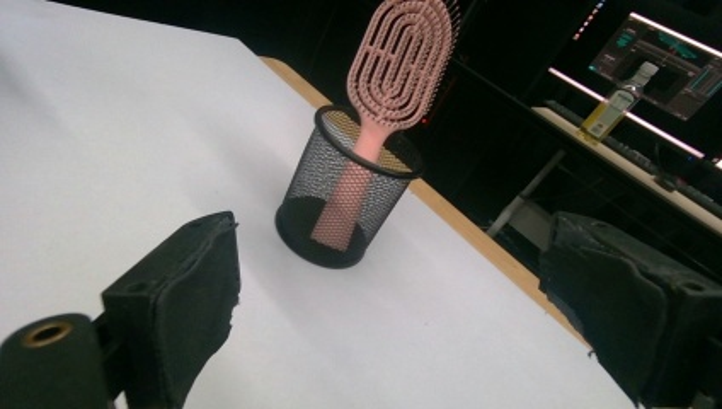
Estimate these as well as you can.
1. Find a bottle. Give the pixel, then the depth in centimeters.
(x=612, y=106), 106.2 centimetres
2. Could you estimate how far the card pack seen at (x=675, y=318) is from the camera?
not in this picture
